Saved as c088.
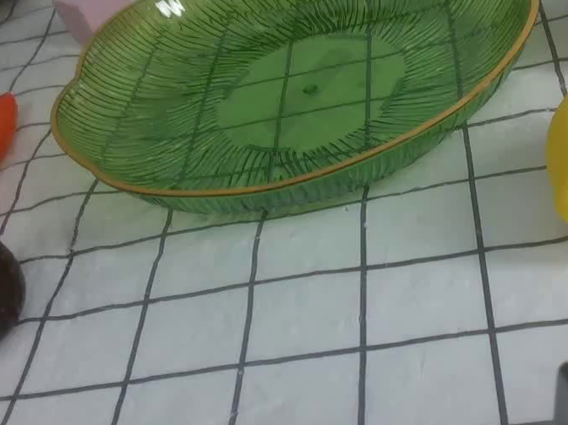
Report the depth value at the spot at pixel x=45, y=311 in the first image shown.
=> Approximately 0.353m
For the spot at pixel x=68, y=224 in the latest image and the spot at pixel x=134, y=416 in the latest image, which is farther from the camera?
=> The spot at pixel x=68, y=224 in the latest image
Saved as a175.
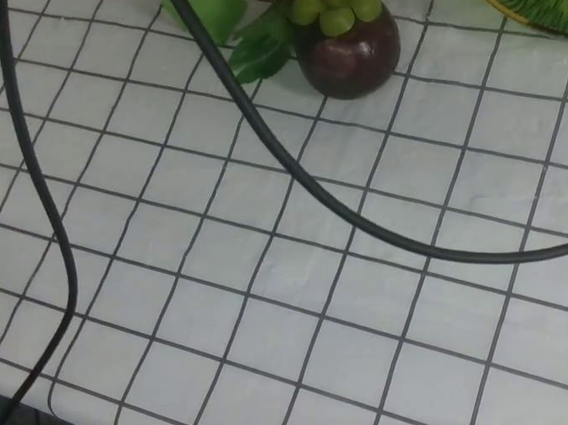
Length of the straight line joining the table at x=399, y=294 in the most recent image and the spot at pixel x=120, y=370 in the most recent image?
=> Approximately 0.170m
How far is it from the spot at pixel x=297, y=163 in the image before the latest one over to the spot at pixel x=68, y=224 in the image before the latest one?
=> Approximately 0.119m
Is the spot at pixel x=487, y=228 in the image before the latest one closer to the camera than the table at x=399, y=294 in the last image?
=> Yep
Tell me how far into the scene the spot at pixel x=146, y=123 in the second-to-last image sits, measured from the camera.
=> Approximately 0.439m
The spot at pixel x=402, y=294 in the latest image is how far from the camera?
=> Approximately 0.417m
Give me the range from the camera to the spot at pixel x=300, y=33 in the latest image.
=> Approximately 0.450m
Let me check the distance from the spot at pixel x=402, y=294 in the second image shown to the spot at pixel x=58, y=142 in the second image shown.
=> Approximately 0.269m
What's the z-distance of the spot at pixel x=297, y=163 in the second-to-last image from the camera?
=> Approximately 0.373m
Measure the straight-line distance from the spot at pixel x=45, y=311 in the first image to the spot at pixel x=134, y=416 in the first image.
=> Approximately 0.085m
